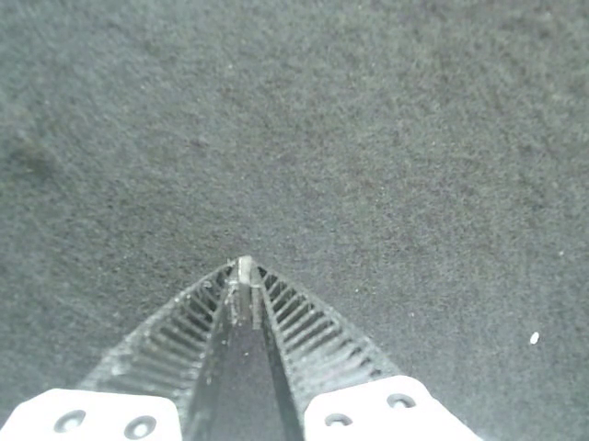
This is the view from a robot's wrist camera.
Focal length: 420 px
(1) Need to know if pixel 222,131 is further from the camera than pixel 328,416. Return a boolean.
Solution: true
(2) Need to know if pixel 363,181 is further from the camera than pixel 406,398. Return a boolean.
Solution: true
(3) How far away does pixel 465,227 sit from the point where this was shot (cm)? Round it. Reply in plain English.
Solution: It's 13 cm away.
